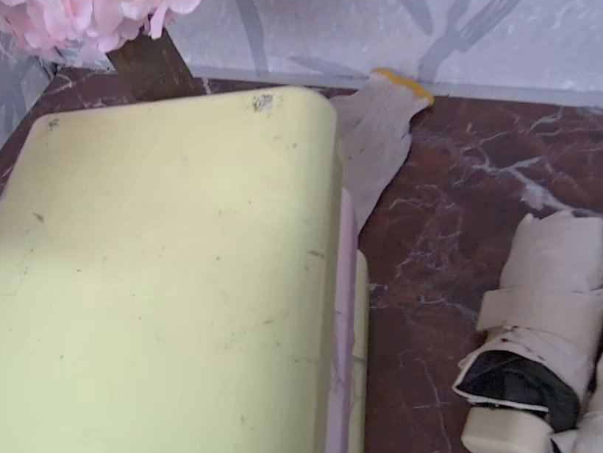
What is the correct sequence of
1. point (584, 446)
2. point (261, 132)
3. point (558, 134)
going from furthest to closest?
point (558, 134) > point (584, 446) > point (261, 132)

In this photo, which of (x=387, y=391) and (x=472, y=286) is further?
(x=472, y=286)

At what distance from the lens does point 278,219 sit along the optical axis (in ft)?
0.71

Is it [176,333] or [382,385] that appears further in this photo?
[382,385]

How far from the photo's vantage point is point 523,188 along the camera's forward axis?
46.8 centimetres

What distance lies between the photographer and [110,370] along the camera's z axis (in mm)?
195

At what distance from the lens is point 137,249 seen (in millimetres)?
221

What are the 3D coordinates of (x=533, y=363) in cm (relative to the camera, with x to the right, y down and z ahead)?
(13.8, 7.8, 33.5)

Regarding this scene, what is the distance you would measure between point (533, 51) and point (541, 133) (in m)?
0.08

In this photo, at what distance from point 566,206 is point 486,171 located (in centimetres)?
6.7

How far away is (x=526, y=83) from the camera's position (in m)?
0.54

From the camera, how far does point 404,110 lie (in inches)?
20.86

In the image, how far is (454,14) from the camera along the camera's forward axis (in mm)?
511

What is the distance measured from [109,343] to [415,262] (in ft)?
1.00

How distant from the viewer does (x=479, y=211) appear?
46.6cm

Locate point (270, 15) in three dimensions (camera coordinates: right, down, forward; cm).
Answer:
(-4.1, -23.2, 58.0)

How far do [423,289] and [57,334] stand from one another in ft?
1.01

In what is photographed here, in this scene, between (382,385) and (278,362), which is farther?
(382,385)

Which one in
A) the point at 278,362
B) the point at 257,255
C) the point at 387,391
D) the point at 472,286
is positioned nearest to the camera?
the point at 278,362

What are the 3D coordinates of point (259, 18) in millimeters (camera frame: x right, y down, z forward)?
(-54, -233, 587)

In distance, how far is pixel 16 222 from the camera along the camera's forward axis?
9.77 inches

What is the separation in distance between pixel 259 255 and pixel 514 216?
0.32m

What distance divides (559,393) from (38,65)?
2.658ft
